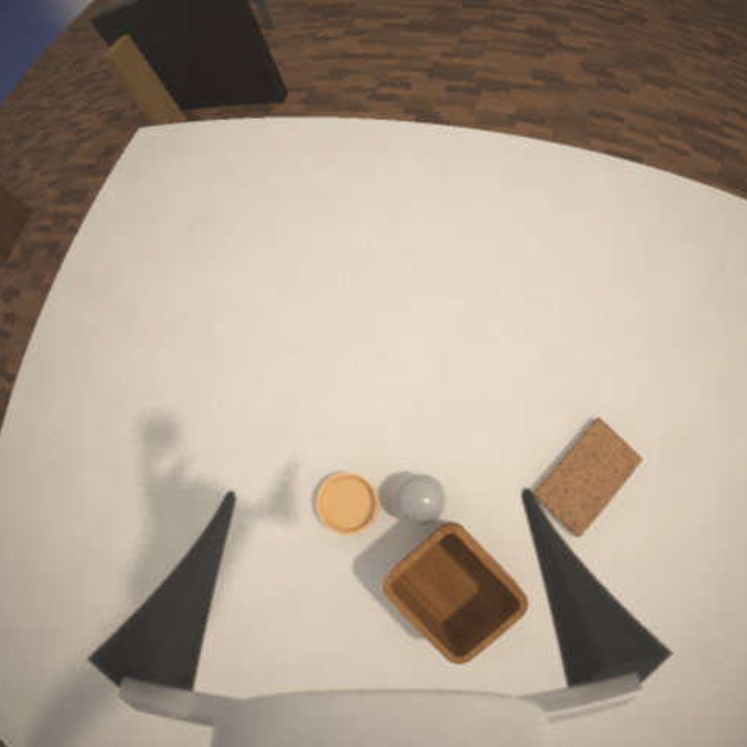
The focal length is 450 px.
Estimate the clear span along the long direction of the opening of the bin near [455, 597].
3.2 inches
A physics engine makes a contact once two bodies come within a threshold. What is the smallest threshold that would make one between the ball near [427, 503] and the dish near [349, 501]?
0.6 inches
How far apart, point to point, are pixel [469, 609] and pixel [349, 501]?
5.6 inches
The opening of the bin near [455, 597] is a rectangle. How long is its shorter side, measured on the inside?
2.6 inches
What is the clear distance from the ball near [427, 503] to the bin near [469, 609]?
0.3 inches
